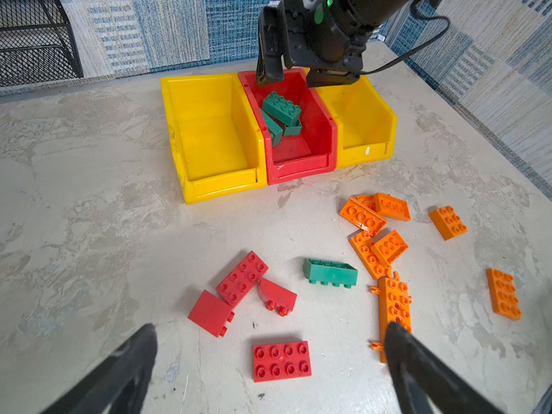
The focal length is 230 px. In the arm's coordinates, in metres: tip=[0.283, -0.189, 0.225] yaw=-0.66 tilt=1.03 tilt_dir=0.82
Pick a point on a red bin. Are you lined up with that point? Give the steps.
Red bin: pixel (324, 118)
Where the gripper would land if lowered straight down: (240, 346)
Offset right in the image ≈ 0.113 m
Offset up in the image ≈ 0.289 m
Image right, in the arm's axes = (cos(yaw), sin(yaw)) = (cos(-0.66), sin(-0.66)) = (0.790, -0.613)
Image up, in the arm's axes = (-sin(yaw), cos(yaw)) = (0.613, 0.790)
Move = offset right × image right + offset up × image up = 0.113 × (0.790, -0.613) + 0.289 × (0.613, 0.790) = (0.266, 0.159) m
New position = tip + move = (0.283, -0.189) + (0.266, 0.159) = (0.549, -0.030) m
Length of the move = √(0.266² + 0.159²) = 0.310 m
Lined up (within 0.02 m)? 0.310 ≥ 0.02, so no
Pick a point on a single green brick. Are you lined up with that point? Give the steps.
Single green brick: pixel (330, 276)
Where the gripper would land if lowered straight down: (240, 346)
Offset right in the image ≈ 0.110 m
Offset up in the image ≈ 0.072 m
Image right, in the arm's axes = (cos(yaw), sin(yaw)) = (cos(-0.66), sin(-0.66)) = (0.790, -0.613)
Image up, in the arm's axes = (-sin(yaw), cos(yaw)) = (0.613, 0.790)
Move = offset right × image right + offset up × image up = 0.110 × (0.790, -0.613) + 0.072 × (0.613, 0.790) = (0.131, -0.011) m
New position = tip + move = (0.283, -0.189) + (0.131, -0.011) = (0.414, -0.200) m
Length of the move = √(0.131² + (-0.011)²) = 0.131 m
Lined up (within 0.02 m)? 0.131 ≥ 0.02, so no
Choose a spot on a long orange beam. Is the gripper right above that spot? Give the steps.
Long orange beam: pixel (393, 307)
Where the gripper would land if lowered straight down: (240, 346)
Offset right in the image ≈ 0.192 m
Offset up in the image ≈ 0.038 m
Image right, in the arm's axes = (cos(yaw), sin(yaw)) = (cos(-0.66), sin(-0.66)) = (0.790, -0.613)
Image up, in the arm's axes = (-sin(yaw), cos(yaw)) = (0.613, 0.790)
Move = offset right × image right + offset up × image up = 0.192 × (0.790, -0.613) + 0.038 × (0.613, 0.790) = (0.175, -0.088) m
New position = tip + move = (0.283, -0.189) + (0.175, -0.088) = (0.458, -0.277) m
Length of the move = √(0.175² + (-0.088)²) = 0.196 m
Lined up (within 0.02 m)? 0.196 ≥ 0.02, so no
